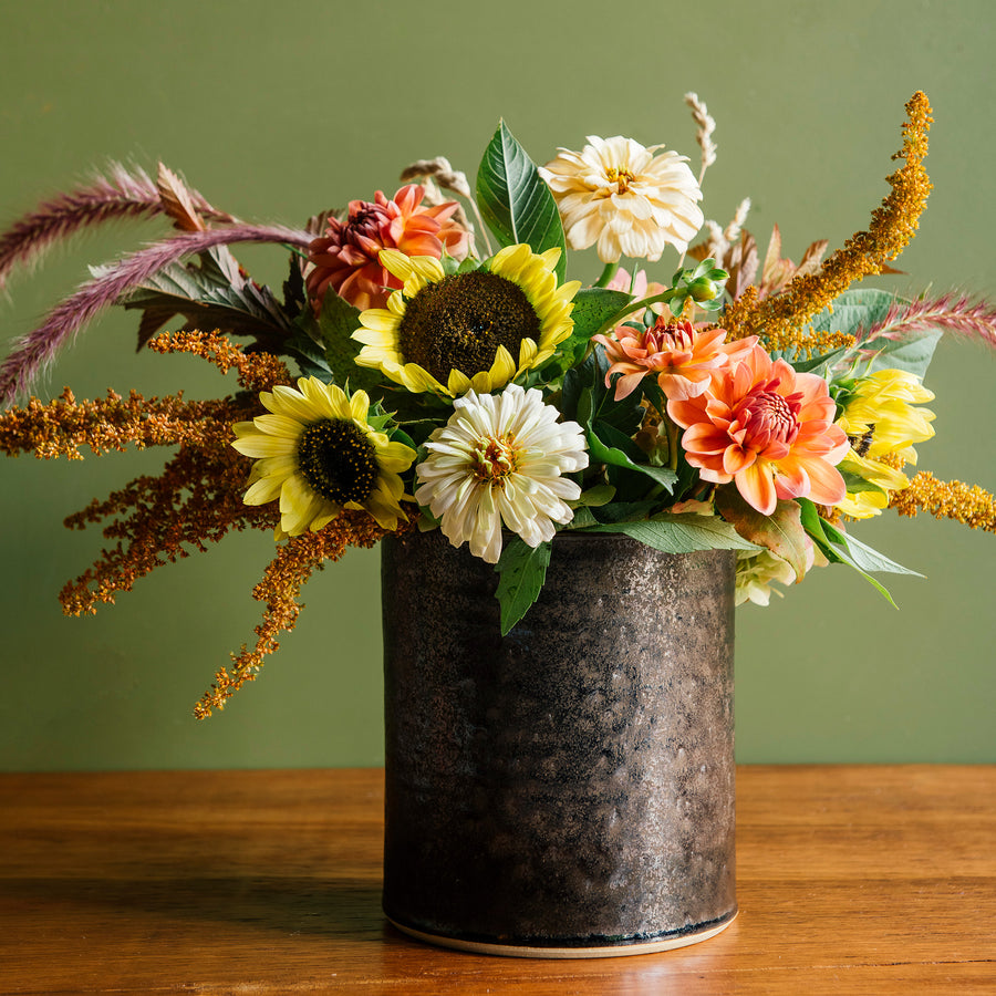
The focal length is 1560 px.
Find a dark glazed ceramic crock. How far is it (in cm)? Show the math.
Position in the image: (558, 750)
Edge pixels: (554, 541), (564, 956)
Span in the image = √((564 − 554)² + (956 − 541)²) = 415 px
Real span ≈ 20.8 cm
Depth = focal length × real span / span in the image = 1560 × 20.8 / 415 = 78.2 cm
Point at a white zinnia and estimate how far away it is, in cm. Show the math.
Position in the image: (501, 470)
Edge pixels: (444, 532), (557, 411)
Span in the image = √((557 − 444)² + (532 − 411)²) = 166 px
Real span ≈ 7.5 cm
Depth = focal length × real span / span in the image = 1560 × 7.5 / 166 = 70.5 cm
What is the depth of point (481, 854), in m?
0.779
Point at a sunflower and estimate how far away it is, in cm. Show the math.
Position in the image: (468, 322)
Edge pixels: (353, 338), (577, 291)
Span in the image = √((577 − 353)² + (338 − 291)²) = 229 px
Real span ≈ 11.0 cm
Depth = focal length × real span / span in the image = 1560 × 11.0 / 229 = 74.9 cm
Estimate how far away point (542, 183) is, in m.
0.784
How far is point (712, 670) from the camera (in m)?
0.803
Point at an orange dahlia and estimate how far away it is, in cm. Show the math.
Position in the image: (765, 432)
Edge pixels: (676, 398), (842, 478)
Span in the image = √((842 − 676)² + (478 − 398)²) = 184 px
Real span ≈ 8.5 cm
Depth = focal length × real span / span in the image = 1560 × 8.5 / 184 = 72.1 cm
